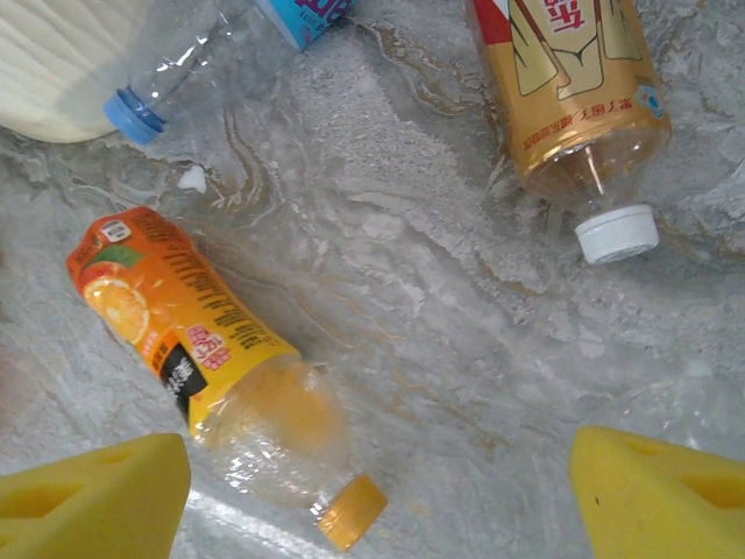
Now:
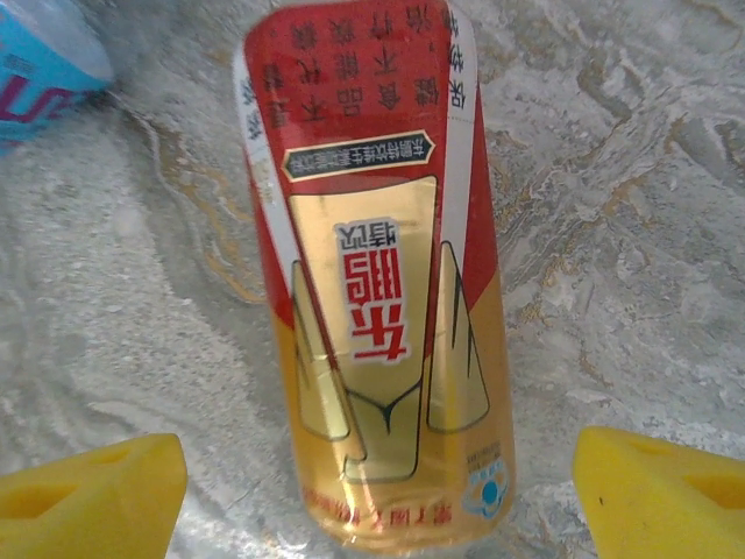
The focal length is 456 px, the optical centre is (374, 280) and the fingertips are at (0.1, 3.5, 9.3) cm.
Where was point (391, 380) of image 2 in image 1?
[579, 38]
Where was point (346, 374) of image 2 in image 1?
[550, 41]
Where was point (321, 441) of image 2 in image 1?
[538, 90]
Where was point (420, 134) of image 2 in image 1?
out of view
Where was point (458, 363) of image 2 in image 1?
[617, 24]
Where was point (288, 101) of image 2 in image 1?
out of view
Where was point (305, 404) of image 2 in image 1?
[523, 80]
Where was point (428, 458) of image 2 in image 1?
[610, 73]
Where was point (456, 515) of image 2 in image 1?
[635, 105]
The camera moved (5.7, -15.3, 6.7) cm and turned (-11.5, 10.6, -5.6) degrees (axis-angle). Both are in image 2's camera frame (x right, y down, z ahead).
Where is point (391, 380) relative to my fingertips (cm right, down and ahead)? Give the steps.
Same point in image 1: (579, 38)
Lens distortion: small
Corrected for the turn = (579, 38) rotated by (11.5, -10.6, 5.6) degrees = (532, -51)
Parallax in y = -51 - 380 = -431 px
Pixels from centre = -51 - 280 = -331 px
Depth = (focal length * move down - pixels from centre * move ahead) / parallax = (456 * (-15.3) - (-331) * 6.7) / (-431) = (-6976.8 - (-2217.7)) / (-431) = -4759.1 / (-431) = 11.0 cm
Right of the camera = (x - centre x) * depth / focal length = (391 - 374) * 11.0 / 456 = 0.4 cm
Down from the camera = (y - centre y) * depth / focal length = (380 - 280) * 11.0 / 456 = 2.4 cm
From the fingertips = (right, down, depth) - fingertips = (0.4, 2.4, 11.0) - (0.1, 3.5, 9.3) = (0.3, -1.1, 1.7) cm
Between the fingers? no
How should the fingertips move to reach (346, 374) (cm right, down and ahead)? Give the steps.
Same point in image 1: (550, 41)
Lens distortion: small
Corrected for the turn = (550, 41) rotated by (11.5, -10.6, 5.6) degrees = (503, -54)
Parallax in y = -54 - 374 = -428 px
Pixels from centre = -54 - 280 = -334 px
Depth = (focal length * move down - pixels from centre * move ahead) / parallax = (456 * (-15.3) - (-334) * 6.7) / (-428) = (-6976.8 - (-2237.8)) / (-428) = -4739 / (-428) = 11.1 cm
Right of the camera = (x - centre x) * depth / focal length = (346 - 374) * 11.1 / 456 = -0.7 cm
Down from the camera = (y - centre y) * depth / focal length = (374 - 280) * 11.1 / 456 = 2.3 cm
From the fingertips = (right, down, depth) - fingertips = (-0.7, 2.3, 11.1) - (0.1, 3.5, 9.3) = (-0.8, -1.2, 1.8) cm
Between the fingers? no
